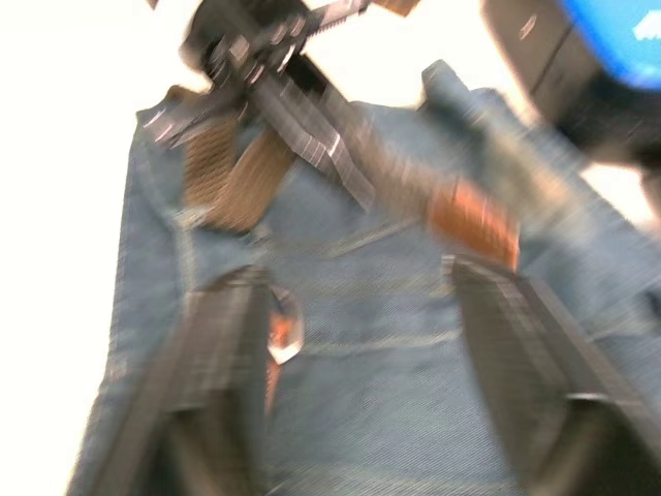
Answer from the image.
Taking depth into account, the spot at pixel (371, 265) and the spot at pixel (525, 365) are 18.4 cm apart.
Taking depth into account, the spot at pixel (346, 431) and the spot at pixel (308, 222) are 12.4 cm apart.
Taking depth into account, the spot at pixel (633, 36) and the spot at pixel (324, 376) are 38.2 cm apart.
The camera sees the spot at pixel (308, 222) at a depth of 25.8 cm.
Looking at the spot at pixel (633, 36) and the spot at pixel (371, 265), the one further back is the spot at pixel (633, 36).
